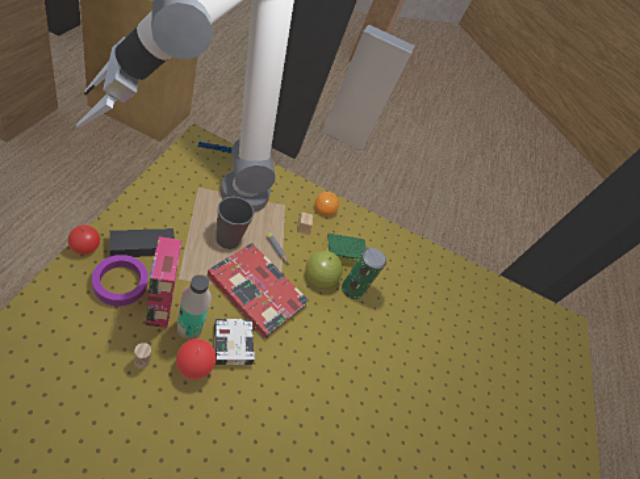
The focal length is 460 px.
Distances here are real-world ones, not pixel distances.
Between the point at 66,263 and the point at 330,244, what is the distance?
563mm

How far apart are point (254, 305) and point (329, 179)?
1802 millimetres

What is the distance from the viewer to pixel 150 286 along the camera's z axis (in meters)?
0.75

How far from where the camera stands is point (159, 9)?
0.65 meters

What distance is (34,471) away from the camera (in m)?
0.67

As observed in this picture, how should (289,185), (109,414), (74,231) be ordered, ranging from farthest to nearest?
(289,185) → (74,231) → (109,414)

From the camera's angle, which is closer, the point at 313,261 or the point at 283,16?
the point at 283,16

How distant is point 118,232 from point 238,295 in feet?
0.92

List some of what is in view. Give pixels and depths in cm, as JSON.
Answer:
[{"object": "can", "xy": [363, 273], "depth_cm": 97.7}, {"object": "box", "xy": [233, 341], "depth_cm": 87.0}, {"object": "block", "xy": [137, 242], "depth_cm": 92.7}, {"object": "cup", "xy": [234, 214], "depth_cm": 102.1}]

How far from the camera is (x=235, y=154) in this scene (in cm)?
103.8

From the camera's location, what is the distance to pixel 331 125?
2.85 metres

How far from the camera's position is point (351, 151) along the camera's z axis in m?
2.88

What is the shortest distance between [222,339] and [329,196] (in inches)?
18.11

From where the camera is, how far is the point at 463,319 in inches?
44.15

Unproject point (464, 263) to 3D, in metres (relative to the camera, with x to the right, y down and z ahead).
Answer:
(0.376, 0.060, 1.241)

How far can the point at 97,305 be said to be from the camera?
85.1cm

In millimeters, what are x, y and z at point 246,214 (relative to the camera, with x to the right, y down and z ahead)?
(-163, -55, 1005)
